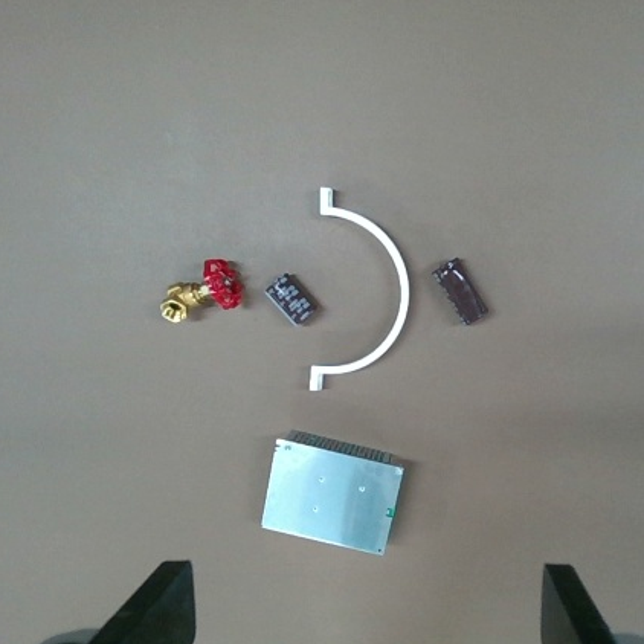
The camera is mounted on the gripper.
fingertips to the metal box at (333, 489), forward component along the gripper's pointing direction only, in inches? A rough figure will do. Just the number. 17
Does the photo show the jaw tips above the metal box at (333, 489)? no
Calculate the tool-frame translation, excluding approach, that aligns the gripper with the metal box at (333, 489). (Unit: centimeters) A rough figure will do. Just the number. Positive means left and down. [6, 9]
